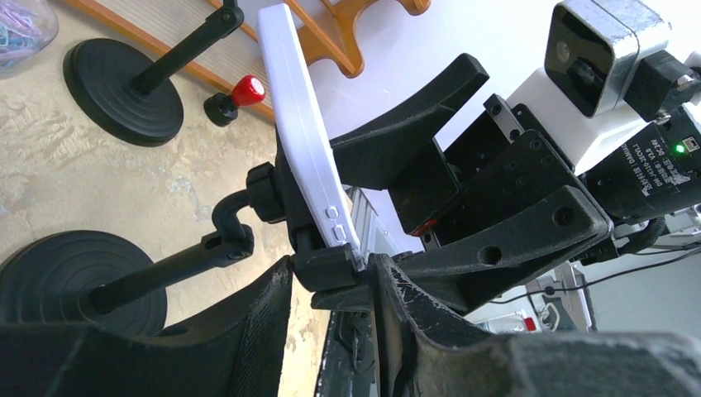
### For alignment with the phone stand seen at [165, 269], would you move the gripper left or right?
left

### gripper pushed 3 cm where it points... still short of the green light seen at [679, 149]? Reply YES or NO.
YES

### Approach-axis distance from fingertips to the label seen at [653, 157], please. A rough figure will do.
Roughly 6 cm ahead of the tips.

